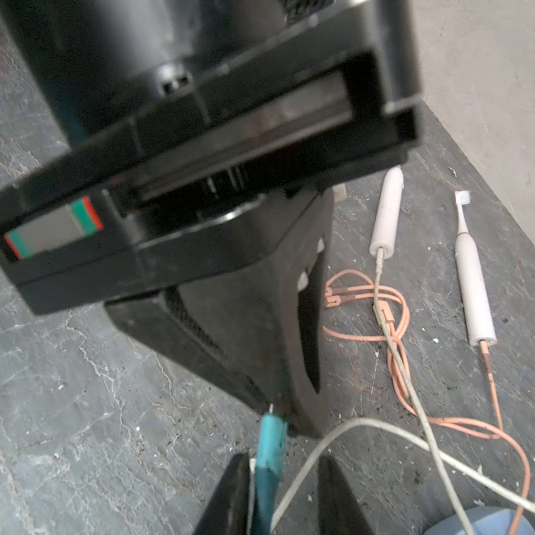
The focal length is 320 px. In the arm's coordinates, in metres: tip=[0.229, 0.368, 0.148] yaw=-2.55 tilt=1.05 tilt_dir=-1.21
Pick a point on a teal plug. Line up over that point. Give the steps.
Teal plug: pixel (269, 445)
Spot straight below the gripper: (211, 482)
Gap right in the image ≈ -0.010 m, ignoring height (the point only appears right of the landing spot because of the viewpoint)
Gap up in the image ≈ 0.004 m
Image right, in the arm's axes = (cos(yaw), sin(yaw)) = (cos(-2.55), sin(-2.55)) = (-0.830, -0.558)
Image up, in the arm's axes = (-sin(yaw), cos(yaw)) = (0.558, -0.830)
Move = gap right · image right + gap up · image up = -0.010 · (-0.830, -0.558) + 0.004 · (0.558, -0.830) = (0.011, 0.002) m
Goal = tip + move = (0.229, 0.368) + (0.011, 0.002) = (0.240, 0.370) m
Length of the move = √(0.011² + 0.002²) = 0.011 m
Lined up to begin with (within 0.02 m)? 0.011 < 0.02, so yes
